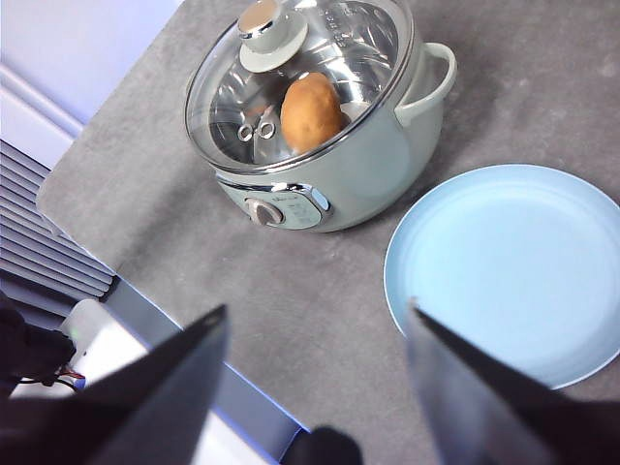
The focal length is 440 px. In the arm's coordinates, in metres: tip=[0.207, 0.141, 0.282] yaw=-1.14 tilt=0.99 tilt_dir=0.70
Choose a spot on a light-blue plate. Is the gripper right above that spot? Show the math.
Light-blue plate: at (507, 252)
Where the gripper would land: (443, 437)
Error right in the picture ≈ 0.078 m
Error up in the picture ≈ 0.144 m
Picture right, in the arm's axes = (cos(yaw), sin(yaw)) = (cos(-1.14), sin(-1.14)) = (0.418, -0.909)
Picture up, in the arm's axes = (-sin(yaw), cos(yaw)) = (0.909, 0.418)
Move = error right · picture right + error up · picture up = 0.078 · (0.418, -0.909) + 0.144 · (0.909, 0.418) = (0.163, -0.011) m
Target = tip + move = (0.207, 0.141) + (0.163, -0.011) = (0.370, 0.130) m
Distance to move = √(0.163² + (-0.011)²) = 0.163 m
Lined up (within 0.02 m)? 0.163 ≥ 0.02, so no
